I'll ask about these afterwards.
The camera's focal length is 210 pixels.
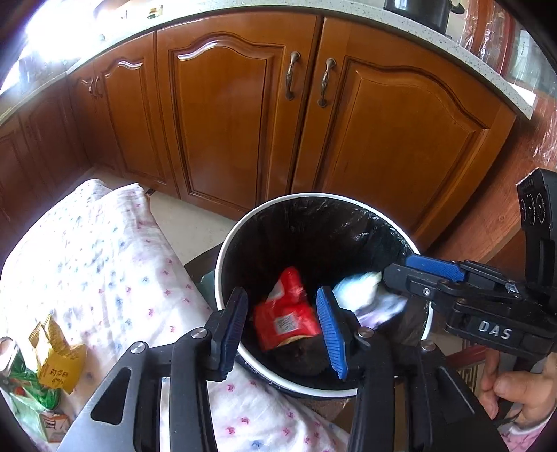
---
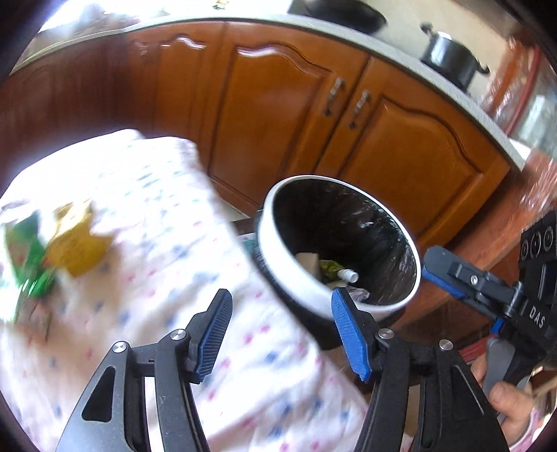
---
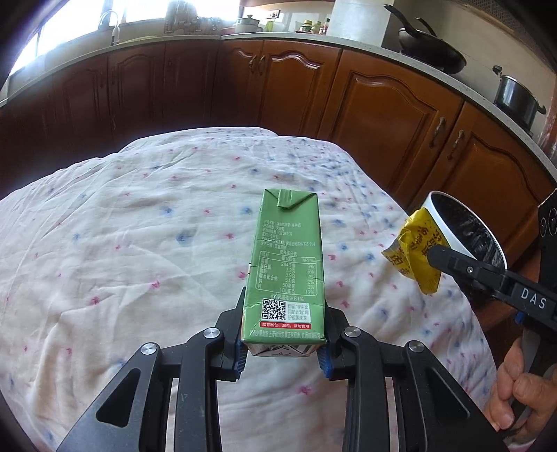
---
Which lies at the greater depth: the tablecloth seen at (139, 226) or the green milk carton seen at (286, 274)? The tablecloth.
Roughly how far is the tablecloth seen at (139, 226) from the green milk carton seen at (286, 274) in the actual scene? 17.0 cm.
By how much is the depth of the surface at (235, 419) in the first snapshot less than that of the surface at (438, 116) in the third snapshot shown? 32.8 cm.
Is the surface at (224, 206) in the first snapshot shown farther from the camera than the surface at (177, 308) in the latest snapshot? Yes.
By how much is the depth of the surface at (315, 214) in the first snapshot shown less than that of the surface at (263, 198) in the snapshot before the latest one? 51.8 cm.
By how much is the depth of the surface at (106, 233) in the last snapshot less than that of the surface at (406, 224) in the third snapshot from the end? 37.0 cm.
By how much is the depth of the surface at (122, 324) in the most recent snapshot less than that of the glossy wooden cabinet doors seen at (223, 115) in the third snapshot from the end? 37.3 cm.
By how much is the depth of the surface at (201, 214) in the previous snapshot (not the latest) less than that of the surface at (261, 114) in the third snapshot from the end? 24.1 cm.
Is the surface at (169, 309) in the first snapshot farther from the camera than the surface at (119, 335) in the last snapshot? Yes.
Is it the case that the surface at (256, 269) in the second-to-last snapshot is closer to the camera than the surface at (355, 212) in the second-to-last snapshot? Yes.
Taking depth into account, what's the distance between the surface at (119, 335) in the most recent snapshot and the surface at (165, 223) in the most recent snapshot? 11.5 cm.
